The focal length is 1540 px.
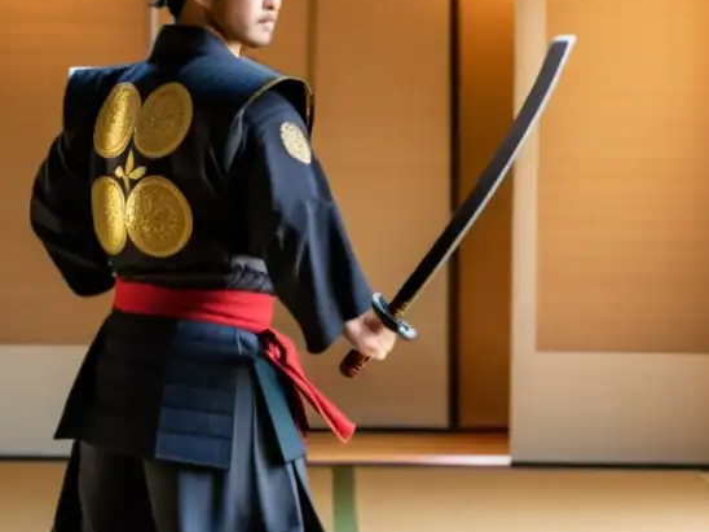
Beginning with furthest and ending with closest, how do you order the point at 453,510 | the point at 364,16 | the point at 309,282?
1. the point at 364,16
2. the point at 453,510
3. the point at 309,282

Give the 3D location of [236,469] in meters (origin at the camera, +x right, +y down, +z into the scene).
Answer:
(-0.19, 0.32, 2.46)

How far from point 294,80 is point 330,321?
397mm

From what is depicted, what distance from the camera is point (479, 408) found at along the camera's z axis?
19.3ft

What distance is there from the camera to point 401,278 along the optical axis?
5.76 meters

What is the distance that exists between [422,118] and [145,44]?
1113 mm

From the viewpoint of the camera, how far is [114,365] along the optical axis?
2565mm

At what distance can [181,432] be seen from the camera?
244 centimetres

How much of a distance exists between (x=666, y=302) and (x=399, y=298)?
117 inches

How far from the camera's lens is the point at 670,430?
5191mm

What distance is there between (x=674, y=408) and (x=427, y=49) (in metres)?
1.59

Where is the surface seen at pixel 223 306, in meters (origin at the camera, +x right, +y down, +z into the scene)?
(-0.21, 0.06, 2.48)

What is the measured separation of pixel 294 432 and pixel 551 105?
2.87 m

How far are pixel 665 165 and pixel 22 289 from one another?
221 cm

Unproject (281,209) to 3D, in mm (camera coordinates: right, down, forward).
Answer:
(-110, -86, 2319)

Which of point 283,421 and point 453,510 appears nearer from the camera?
point 283,421

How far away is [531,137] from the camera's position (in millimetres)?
5122

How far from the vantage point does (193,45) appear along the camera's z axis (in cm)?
249

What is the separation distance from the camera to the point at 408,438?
5727 millimetres

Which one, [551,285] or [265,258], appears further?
[551,285]

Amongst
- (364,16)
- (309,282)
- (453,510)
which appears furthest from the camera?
(364,16)

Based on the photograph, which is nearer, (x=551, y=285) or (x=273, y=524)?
(x=273, y=524)

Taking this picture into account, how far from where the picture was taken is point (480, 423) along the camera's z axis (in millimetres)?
5879
